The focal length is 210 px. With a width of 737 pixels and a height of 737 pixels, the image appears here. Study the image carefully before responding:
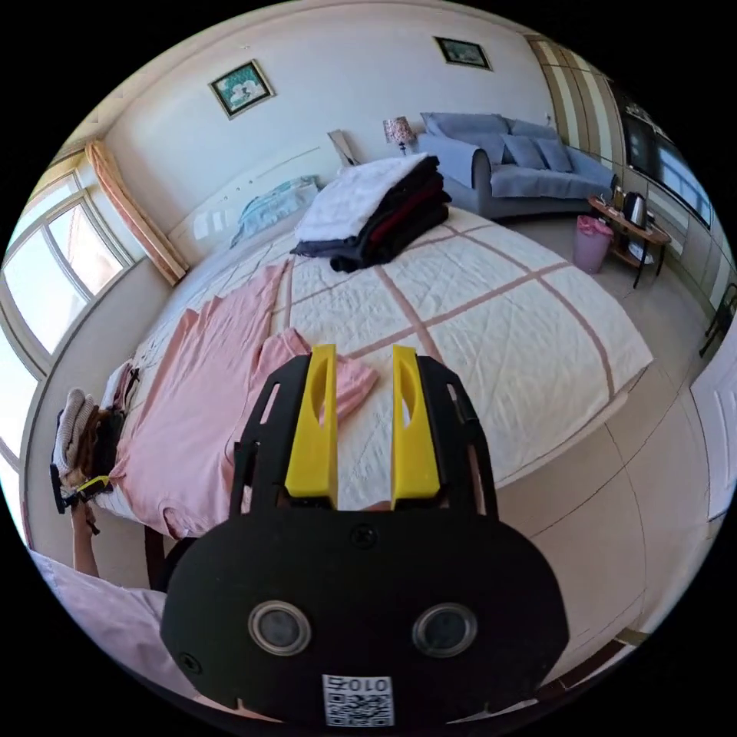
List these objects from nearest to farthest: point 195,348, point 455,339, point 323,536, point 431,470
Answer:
point 323,536 < point 431,470 < point 455,339 < point 195,348

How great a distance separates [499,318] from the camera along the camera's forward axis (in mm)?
234

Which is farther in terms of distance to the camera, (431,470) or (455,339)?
(455,339)

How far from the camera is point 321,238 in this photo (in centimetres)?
43.9

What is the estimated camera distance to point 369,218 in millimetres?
357

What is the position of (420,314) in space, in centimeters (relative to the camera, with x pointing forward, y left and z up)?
(28.4, -7.4, 8.3)

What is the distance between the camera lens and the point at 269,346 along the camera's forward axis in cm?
32.0

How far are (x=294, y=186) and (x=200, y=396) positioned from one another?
200.5cm

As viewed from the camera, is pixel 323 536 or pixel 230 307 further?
pixel 230 307

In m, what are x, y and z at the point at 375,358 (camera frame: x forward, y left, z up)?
(0.269, -0.011, 0.020)

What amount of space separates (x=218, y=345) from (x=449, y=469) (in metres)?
0.569

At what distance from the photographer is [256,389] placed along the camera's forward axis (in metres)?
0.313

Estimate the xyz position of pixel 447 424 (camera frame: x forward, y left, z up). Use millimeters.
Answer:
(77, -30, -19)

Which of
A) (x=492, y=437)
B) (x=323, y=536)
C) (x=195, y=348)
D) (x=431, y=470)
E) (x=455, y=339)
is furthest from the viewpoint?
(x=195, y=348)

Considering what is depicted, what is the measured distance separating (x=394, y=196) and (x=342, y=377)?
15.03 inches

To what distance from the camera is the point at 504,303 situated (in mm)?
244

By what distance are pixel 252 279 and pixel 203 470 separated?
0.630 metres

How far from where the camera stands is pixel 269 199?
1.368m

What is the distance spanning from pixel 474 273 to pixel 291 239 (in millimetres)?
833

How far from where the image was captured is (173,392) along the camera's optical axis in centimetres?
43.4

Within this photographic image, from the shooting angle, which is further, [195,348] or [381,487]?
[195,348]

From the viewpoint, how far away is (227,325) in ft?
1.658

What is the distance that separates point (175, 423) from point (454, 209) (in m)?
0.903
